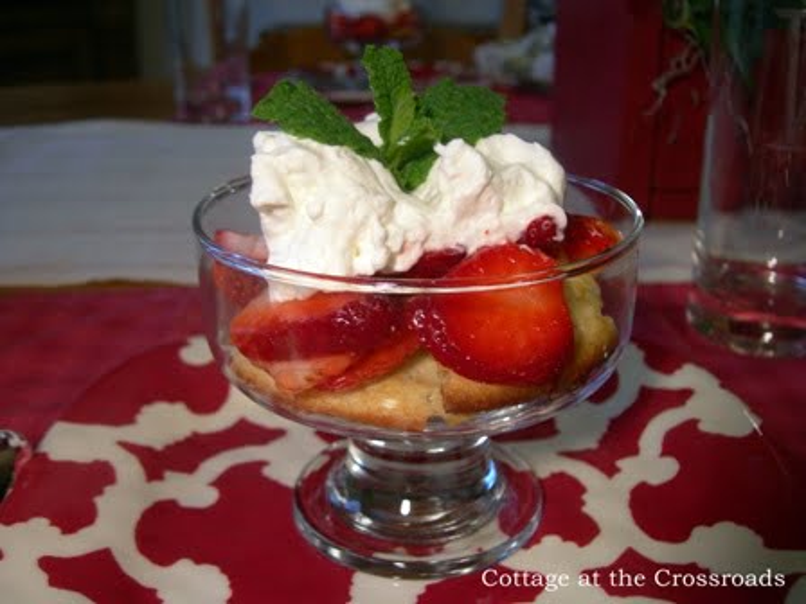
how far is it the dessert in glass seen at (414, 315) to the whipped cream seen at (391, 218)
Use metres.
About 0.02 m apart.

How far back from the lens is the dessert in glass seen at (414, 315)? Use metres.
Close to 0.35 m.

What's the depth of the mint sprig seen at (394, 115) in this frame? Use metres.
The mint sprig seen at (394, 115) sits about 0.38 m away.

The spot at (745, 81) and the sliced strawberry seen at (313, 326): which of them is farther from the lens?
The spot at (745, 81), I'd say.

